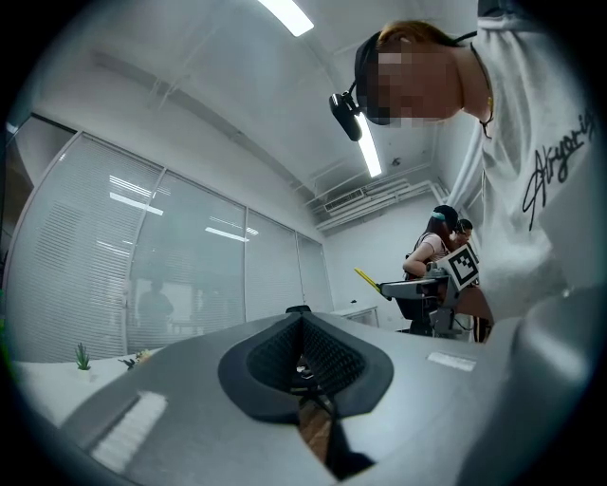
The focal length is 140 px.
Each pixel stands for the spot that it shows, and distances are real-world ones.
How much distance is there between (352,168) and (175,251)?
316.4 cm

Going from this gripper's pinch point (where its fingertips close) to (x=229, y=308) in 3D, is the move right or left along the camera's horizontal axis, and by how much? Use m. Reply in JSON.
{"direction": "left", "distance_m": 0.729}

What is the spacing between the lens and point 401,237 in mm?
2817

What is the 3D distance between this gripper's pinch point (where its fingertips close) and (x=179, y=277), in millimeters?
1359

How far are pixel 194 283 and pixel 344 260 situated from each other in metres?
2.974

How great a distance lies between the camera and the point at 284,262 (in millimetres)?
2153

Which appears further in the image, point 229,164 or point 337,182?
point 337,182

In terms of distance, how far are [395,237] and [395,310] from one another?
1574 millimetres

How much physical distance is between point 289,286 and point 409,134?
11.007 ft

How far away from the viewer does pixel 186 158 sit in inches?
47.67

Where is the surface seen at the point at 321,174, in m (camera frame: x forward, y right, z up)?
(2.565, 0.344, 1.309)

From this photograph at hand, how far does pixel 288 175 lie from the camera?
288.8 cm

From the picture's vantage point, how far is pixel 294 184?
3.149m

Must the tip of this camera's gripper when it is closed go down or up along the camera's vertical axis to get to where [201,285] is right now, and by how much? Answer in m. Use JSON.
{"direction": "down", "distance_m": 0.328}

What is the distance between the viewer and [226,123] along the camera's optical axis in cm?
165.6

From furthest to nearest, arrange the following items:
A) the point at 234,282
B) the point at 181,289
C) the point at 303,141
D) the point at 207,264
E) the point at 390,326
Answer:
the point at 390,326 > the point at 303,141 > the point at 234,282 > the point at 207,264 > the point at 181,289

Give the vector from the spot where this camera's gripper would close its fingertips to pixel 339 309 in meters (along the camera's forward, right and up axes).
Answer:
(2.889, 0.782, -1.462)

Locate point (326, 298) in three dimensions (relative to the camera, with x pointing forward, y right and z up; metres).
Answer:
(2.908, 0.484, -1.190)

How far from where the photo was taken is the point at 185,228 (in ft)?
3.628

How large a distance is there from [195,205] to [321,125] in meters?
2.081

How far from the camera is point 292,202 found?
2.971 m

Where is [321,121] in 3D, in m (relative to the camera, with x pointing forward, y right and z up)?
(1.778, 0.274, 1.849)

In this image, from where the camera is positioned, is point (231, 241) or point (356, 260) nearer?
point (231, 241)

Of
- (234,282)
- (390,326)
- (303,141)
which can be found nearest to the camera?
(234,282)

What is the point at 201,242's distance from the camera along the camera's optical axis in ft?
3.984

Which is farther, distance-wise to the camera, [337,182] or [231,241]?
[337,182]

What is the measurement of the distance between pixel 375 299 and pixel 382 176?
8.911 feet
